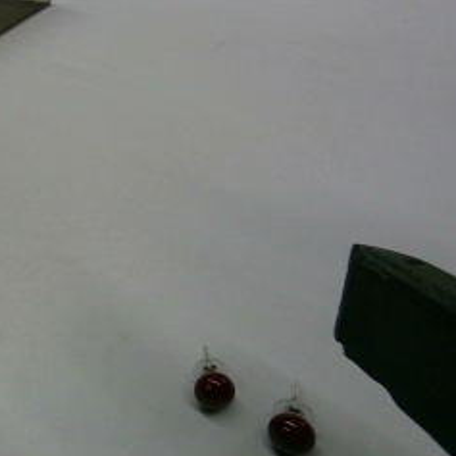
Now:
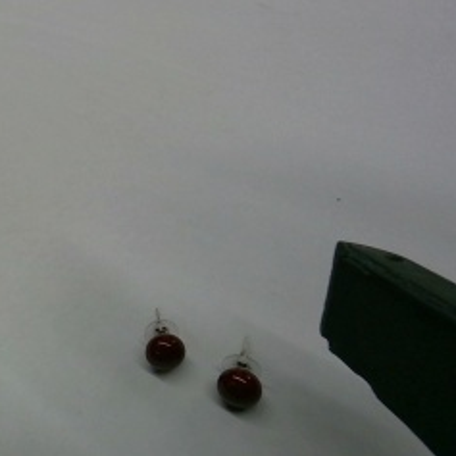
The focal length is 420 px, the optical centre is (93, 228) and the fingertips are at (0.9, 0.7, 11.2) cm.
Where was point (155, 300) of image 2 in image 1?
[201, 339]
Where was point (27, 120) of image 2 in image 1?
[77, 155]
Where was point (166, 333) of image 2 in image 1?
[215, 372]
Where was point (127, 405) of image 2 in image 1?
[174, 442]
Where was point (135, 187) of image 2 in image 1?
[182, 226]
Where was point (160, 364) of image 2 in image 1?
[209, 403]
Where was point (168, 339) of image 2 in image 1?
[217, 378]
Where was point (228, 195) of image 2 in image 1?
[276, 239]
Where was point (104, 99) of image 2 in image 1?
[152, 139]
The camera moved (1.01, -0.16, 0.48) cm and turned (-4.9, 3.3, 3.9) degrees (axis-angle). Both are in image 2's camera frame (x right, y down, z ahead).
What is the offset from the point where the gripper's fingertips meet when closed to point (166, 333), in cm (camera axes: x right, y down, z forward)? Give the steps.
Match in image 1: (215, 372)
Lens distortion: small
Without the rotation = (215, 372) rotated by (4.9, -3.3, -3.9) degrees = (194, 324)
Shift in x = 194 - 166 = 28 px
Pixels from centre = 194 - 93 = 101 px
Depth = (focal length * move right - pixels from centre * move ahead) / shift = (420 * 1.01 - 101 * 0.48) / 28 = (424.2 - 48.48) / 28 = 375.72 / 28 = 13.4 cm
Right of the camera = (x - centre x) * depth / focal length = (166 - 93) * 13.4 / 420 = 2.3 cm
Down from the camera = (y - centre y) * depth / focal length = (333 - 228) * 13.4 / 420 = 3.4 cm
From the fingertips = (right, down, depth) - fingertips = (2.3, 3.4, 13.4) - (0.9, 0.7, 11.2) = (1.4, 2.7, 2.2) cm
Between the fingers? no
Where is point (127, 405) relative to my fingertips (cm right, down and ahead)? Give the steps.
Match in image 1: (174, 442)
Lens distortion: small
Without the rotation = (174, 442) rotated by (4.9, -3.3, -3.9) degrees = (159, 392)
Shift in x = 159 - 127 = 32 px
Pixels from centre = 159 - 93 = 66 px
Depth = (focal length * move right - pixels from centre * move ahead) / shift = (420 * 1.01 - 66 * 0.48) / 32 = (424.2 - 31.68) / 32 = 392.52 / 32 = 12.3 cm
Right of the camera = (x - centre x) * depth / focal length = (127 - 93) * 12.3 / 420 = 1.0 cm
Down from the camera = (y - centre y) * depth / focal length = (405 - 228) * 12.3 / 420 = 5.2 cm
From the fingertips = (right, down, depth) - fingertips = (1.0, 5.2, 12.3) - (0.9, 0.7, 11.2) = (0.1, 4.5, 1.1) cm
Between the fingers? no
